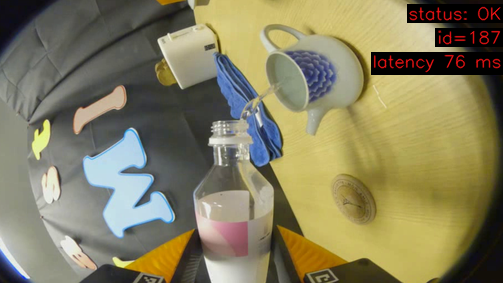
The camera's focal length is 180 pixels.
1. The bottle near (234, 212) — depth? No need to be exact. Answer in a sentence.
It's 103 millimeters away.
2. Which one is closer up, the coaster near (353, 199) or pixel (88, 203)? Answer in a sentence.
That would be the coaster near (353, 199).
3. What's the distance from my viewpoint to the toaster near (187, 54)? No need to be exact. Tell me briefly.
About 440 millimeters from the camera.
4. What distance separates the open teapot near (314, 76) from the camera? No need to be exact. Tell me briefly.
Somewhere near 116 millimeters.
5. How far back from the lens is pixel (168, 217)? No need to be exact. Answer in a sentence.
It's roughly 441 millimeters from the lens.
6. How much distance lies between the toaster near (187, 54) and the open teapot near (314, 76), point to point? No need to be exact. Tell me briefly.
Approximately 464 millimeters.
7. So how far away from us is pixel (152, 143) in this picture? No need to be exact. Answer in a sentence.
That's 494 millimeters.
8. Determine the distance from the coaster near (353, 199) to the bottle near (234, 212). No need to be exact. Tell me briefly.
212 millimeters or so.
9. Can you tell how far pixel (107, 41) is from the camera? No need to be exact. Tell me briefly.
Approximately 362 millimeters.
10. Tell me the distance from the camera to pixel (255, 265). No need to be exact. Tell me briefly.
Looks like 107 millimeters.
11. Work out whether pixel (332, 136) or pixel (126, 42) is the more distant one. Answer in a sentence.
Pixel (126, 42) is the more distant one.
